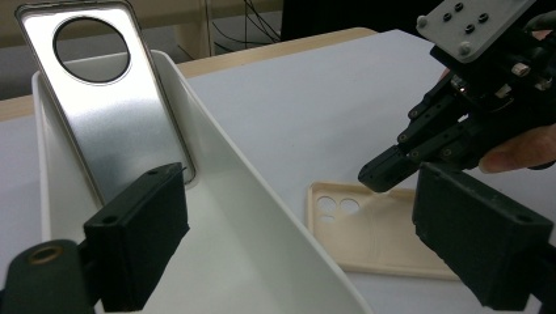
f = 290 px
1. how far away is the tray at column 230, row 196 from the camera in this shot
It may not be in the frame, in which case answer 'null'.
201 millimeters
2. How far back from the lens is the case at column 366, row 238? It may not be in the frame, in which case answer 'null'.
235 millimeters
